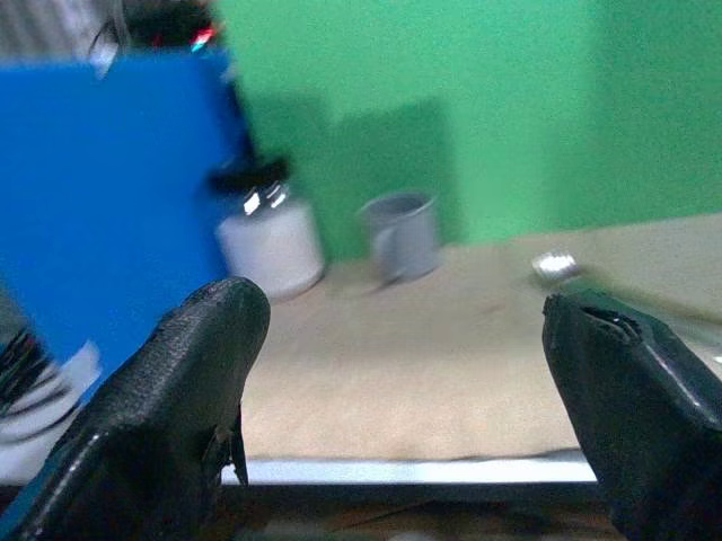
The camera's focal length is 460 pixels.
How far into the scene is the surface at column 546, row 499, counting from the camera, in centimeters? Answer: 26.2
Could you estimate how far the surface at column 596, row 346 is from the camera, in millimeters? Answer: 81
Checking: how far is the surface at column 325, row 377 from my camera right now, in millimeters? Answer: 385
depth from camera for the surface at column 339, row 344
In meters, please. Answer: 0.426
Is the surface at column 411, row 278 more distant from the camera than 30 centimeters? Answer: Yes
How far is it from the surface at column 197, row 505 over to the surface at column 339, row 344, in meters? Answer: 0.357
